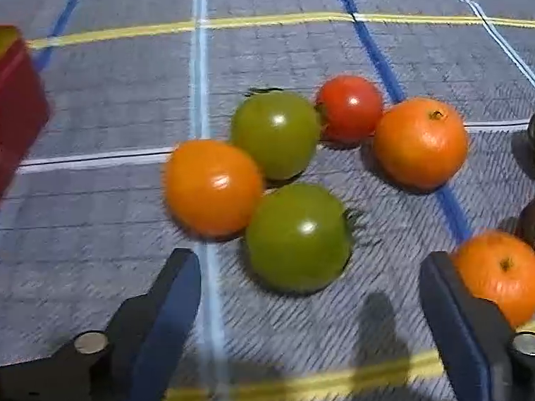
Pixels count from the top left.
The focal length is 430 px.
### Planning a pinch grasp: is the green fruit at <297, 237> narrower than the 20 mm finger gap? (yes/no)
no

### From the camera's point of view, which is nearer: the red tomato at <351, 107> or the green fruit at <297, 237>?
the green fruit

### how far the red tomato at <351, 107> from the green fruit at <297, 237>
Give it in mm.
75 mm

